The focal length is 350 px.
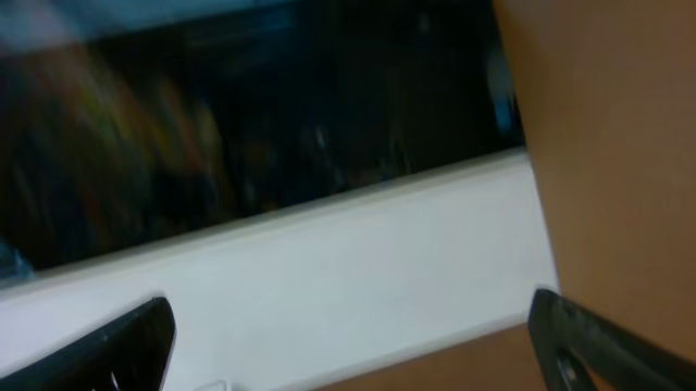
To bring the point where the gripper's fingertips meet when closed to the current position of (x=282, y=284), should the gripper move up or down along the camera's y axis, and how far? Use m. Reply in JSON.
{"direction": "down", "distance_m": 0.151}

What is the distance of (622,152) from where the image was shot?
0.554 metres

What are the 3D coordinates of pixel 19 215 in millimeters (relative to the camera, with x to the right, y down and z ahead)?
(-665, 44, 713)

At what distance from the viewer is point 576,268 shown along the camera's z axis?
0.751 meters

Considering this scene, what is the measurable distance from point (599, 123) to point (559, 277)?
40.0cm

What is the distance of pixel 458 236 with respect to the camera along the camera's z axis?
77.0cm

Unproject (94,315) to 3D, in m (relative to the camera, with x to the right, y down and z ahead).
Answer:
(-0.493, 0.239, 0.686)

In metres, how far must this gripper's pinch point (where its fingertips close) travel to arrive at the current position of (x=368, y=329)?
0.724

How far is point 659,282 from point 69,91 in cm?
113.8

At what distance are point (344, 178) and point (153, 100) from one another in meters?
0.426

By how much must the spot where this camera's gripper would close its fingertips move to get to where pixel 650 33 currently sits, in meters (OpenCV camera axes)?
(0.399, -0.245, 0.362)

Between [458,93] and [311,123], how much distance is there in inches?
13.01

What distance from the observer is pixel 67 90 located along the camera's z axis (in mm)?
704

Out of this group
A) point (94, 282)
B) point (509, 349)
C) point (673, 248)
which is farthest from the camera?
point (509, 349)

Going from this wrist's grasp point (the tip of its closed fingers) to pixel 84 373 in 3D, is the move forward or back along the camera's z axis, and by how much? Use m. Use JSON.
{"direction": "back", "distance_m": 0.032}

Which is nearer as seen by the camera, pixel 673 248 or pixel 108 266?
pixel 673 248

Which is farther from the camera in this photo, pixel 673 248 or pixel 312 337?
pixel 312 337

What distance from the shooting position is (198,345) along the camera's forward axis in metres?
0.722

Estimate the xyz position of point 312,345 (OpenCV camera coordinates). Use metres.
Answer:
(-0.069, 0.327, 0.755)

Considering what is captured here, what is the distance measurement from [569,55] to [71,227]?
3.305 ft

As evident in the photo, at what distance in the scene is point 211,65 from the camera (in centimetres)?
72.3

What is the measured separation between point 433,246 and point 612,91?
0.416 metres

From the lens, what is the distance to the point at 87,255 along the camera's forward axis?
0.734m

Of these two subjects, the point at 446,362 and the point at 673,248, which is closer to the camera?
the point at 673,248

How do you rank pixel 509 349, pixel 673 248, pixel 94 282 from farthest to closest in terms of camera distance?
1. pixel 509 349
2. pixel 94 282
3. pixel 673 248

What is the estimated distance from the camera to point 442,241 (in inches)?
30.13

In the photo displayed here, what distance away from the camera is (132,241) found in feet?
2.426
